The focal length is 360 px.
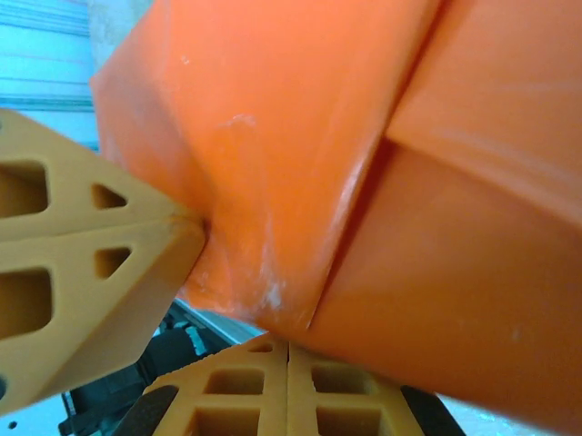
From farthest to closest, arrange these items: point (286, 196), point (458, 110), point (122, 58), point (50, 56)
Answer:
point (50, 56)
point (122, 58)
point (286, 196)
point (458, 110)

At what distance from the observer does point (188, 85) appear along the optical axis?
6.7cm

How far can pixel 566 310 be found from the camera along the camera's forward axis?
1.23 inches

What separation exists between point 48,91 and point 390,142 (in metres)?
0.67

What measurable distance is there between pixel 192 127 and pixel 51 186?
0.085 ft

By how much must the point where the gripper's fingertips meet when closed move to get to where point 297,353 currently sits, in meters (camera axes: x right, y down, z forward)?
(0.001, -0.005, -0.018)

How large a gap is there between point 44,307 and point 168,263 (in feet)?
0.07

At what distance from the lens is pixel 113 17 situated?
1.520ft

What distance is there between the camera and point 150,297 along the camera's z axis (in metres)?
0.07

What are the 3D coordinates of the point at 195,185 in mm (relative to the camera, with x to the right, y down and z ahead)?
(-18, -6, 71)

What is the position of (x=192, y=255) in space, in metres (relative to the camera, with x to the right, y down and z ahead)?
(-0.019, 0.008, 0.072)

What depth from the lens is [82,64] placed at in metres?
0.57

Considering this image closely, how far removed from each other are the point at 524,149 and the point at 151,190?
0.06 m

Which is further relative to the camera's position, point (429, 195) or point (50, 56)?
point (50, 56)

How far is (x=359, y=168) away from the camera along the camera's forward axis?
0.128 ft

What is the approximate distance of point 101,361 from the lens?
6.3 cm

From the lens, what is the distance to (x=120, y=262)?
2.44 inches

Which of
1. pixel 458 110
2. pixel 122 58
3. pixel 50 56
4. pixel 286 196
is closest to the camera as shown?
pixel 458 110

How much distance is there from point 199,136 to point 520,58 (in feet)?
0.17

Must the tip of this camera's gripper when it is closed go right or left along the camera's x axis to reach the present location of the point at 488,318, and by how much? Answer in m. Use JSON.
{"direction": "right", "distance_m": 0.020}

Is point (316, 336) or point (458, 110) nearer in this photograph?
point (458, 110)

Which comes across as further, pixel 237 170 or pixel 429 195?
pixel 237 170

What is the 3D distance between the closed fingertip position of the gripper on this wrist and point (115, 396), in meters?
0.32

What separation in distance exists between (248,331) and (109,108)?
0.945ft

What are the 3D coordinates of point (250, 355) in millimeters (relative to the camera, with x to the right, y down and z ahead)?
(-8, 30, 76)

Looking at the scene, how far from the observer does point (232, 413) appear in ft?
0.20

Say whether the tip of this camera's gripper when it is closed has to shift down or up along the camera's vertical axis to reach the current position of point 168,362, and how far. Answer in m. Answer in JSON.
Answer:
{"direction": "down", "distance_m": 0.128}
